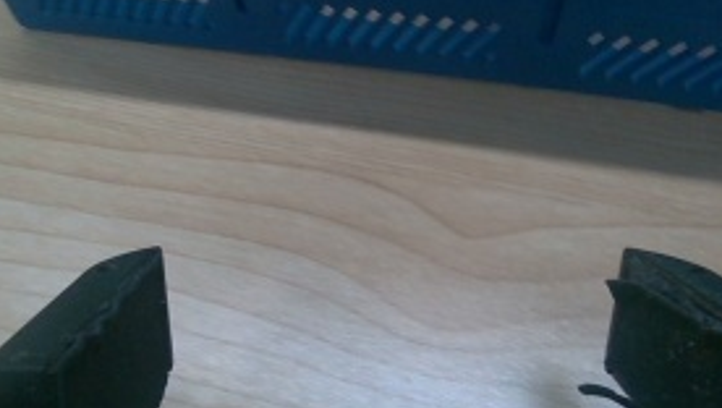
> When you look at this photo, can you tell me which of the two, the point at <707, 364> or the point at <150, 228>, is positioned farther away from the camera that took it?
the point at <150, 228>
> When you look at this photo, can you tell me which of the two, the point at <631, 124> or the point at <582, 320>, is positioned farther away from the camera that took it?
the point at <631, 124>
> When you look at this photo, can you tell me which of the two, the point at <121, 320> or the point at <548, 328>, is positioned farther away from the camera that took it?
the point at <548, 328>
> What is the Euclidean distance between the point at <631, 124> and the point at <582, 320>?
about 62 millimetres
> Would you say the point at <111, 202> sits under 400 millimetres away from the camera? Reply YES or NO.
YES
> how far the point at <121, 320> from the point at <548, 328>
about 89 millimetres
